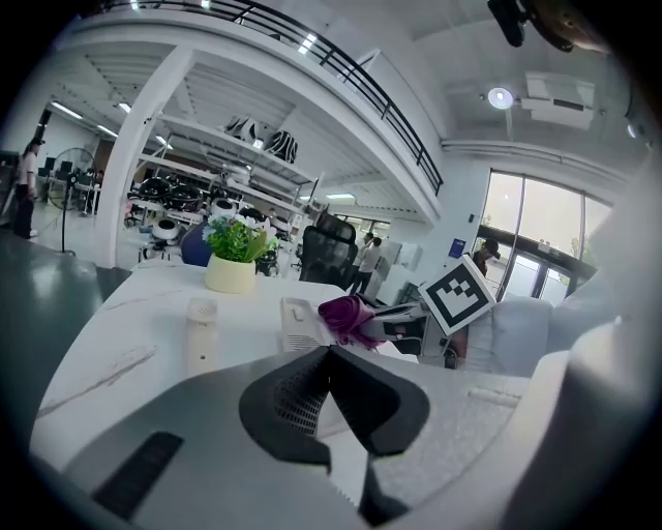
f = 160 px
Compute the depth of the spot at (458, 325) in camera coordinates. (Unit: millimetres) 134 mm.
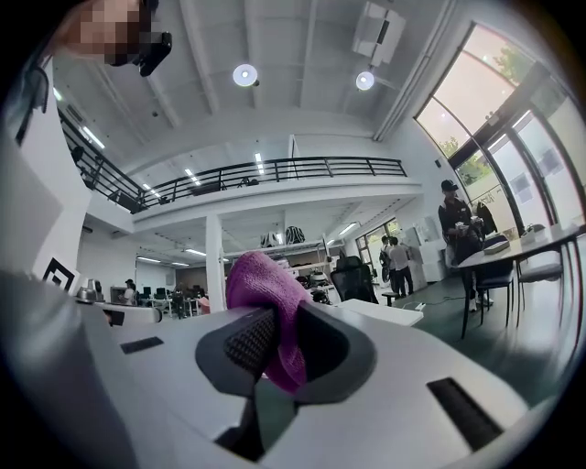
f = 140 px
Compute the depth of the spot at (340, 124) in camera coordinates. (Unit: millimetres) 3719 mm.
